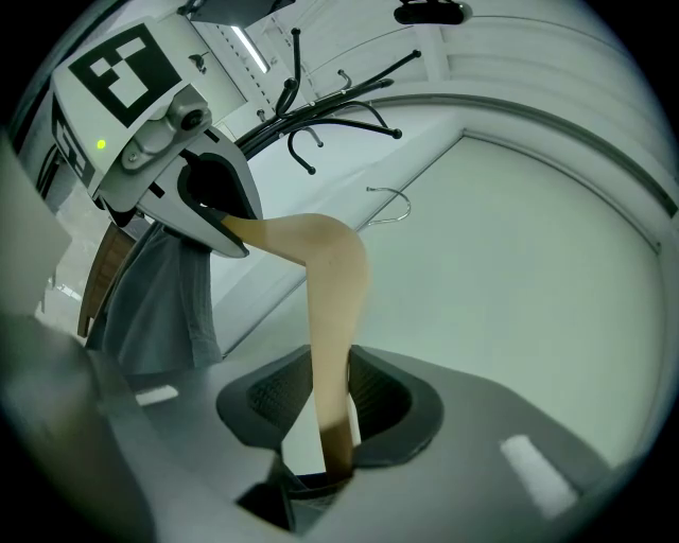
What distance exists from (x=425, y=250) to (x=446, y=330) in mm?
270

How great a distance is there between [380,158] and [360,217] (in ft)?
0.899

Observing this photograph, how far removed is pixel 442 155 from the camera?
748 mm

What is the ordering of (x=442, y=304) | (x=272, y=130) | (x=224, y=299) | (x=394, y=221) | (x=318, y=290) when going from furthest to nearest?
(x=394, y=221), (x=224, y=299), (x=442, y=304), (x=272, y=130), (x=318, y=290)

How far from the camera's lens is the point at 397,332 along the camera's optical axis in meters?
0.427

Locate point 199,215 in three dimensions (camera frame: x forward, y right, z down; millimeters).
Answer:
(98, -107, -41)

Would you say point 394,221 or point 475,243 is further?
point 394,221

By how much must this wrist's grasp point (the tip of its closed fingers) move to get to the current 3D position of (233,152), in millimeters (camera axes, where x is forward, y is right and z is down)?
(8, -89, -161)

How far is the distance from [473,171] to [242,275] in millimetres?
1179

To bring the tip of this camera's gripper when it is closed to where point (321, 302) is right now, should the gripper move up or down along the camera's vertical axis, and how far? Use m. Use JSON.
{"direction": "up", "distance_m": 0.030}

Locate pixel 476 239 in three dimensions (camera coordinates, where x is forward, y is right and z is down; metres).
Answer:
(0.454, 0.491, -0.102)

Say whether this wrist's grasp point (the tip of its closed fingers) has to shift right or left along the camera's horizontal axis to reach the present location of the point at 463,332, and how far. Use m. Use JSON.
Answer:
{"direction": "right", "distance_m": 0.349}

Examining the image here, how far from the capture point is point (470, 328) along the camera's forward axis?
348mm

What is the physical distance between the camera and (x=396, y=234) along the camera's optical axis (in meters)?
0.593

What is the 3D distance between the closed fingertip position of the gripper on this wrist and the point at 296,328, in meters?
0.480

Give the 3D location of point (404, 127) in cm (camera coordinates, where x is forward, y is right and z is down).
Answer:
(67.7, 37.3, -77.7)

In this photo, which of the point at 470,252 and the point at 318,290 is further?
the point at 470,252

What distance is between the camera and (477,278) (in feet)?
1.308

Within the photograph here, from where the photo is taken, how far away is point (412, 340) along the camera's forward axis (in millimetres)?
400

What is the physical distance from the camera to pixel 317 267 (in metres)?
0.116

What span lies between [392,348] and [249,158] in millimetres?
599

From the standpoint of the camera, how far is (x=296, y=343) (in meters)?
0.510

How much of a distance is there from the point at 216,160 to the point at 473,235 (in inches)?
27.26

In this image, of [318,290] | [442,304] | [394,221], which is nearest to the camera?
[318,290]

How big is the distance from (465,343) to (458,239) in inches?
13.70

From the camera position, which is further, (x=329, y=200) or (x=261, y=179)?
(x=261, y=179)

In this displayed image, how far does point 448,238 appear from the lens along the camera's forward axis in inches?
19.73
